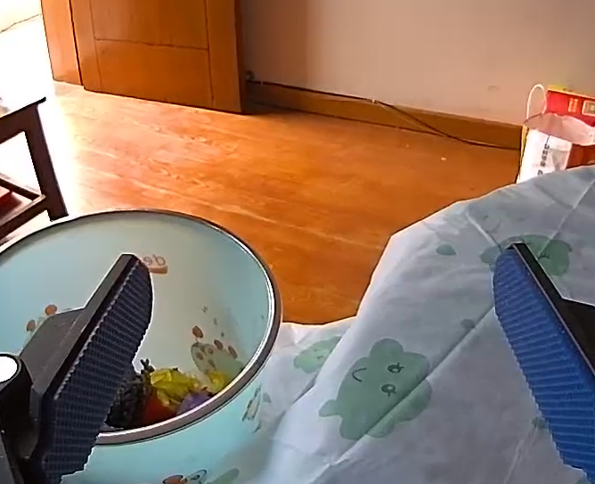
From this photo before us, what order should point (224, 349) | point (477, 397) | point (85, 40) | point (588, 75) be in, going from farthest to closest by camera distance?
point (85, 40) → point (588, 75) → point (224, 349) → point (477, 397)

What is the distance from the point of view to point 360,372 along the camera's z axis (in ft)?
0.93

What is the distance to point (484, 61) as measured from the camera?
1610 mm

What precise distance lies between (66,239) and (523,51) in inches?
61.05

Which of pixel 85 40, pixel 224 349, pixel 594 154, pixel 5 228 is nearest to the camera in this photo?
pixel 224 349

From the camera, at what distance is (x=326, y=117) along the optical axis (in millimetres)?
1923

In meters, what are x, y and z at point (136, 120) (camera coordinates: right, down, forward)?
(-0.604, -0.434, 1.959)

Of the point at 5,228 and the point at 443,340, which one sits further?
the point at 5,228

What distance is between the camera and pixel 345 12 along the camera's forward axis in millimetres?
1704

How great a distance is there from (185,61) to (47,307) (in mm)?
1679

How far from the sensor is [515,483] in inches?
8.86

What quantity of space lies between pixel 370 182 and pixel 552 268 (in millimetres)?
1266

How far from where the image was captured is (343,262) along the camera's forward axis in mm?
1329

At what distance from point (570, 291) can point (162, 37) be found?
6.212 feet

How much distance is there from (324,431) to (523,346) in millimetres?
171

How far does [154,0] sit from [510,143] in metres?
1.37

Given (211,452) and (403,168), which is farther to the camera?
(403,168)

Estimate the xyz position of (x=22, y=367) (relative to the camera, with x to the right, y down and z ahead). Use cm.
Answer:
(-4.3, 2.2, 7.9)

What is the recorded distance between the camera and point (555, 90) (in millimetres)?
1431

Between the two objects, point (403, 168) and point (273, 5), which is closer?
point (403, 168)

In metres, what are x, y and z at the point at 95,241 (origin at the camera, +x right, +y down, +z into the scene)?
(-0.163, 0.005, 0.427)

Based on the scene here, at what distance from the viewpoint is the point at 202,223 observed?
415 millimetres

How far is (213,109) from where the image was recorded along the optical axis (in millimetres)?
2000
